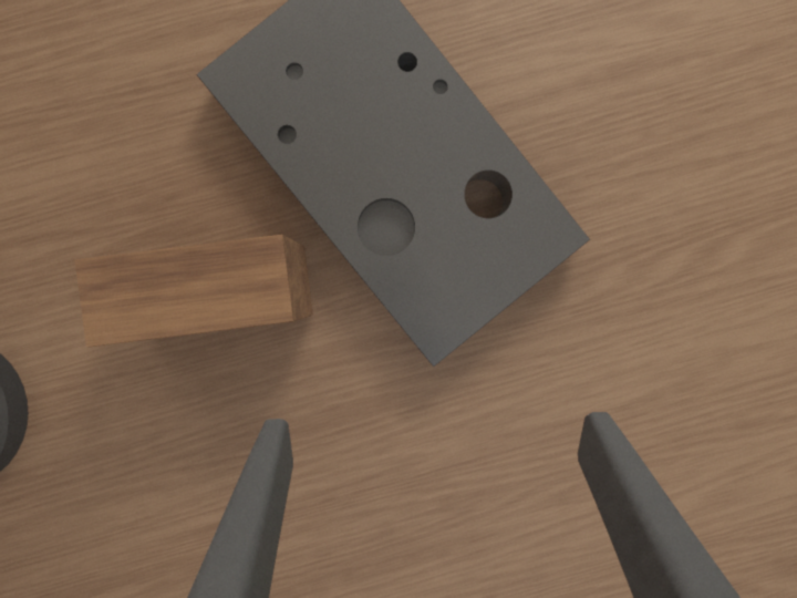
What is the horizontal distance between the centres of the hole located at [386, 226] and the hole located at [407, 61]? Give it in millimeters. 88
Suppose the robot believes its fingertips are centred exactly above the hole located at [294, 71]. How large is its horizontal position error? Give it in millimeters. 160
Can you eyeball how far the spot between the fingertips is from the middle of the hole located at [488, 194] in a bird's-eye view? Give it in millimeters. 94
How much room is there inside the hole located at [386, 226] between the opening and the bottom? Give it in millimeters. 8
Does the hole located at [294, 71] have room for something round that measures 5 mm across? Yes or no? Yes.
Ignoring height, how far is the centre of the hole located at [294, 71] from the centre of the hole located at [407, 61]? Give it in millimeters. 60
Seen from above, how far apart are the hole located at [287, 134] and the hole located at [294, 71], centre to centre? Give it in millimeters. 33
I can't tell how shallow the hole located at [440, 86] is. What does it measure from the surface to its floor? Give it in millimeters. 4
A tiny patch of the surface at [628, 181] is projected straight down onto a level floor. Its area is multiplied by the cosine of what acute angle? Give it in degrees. 0
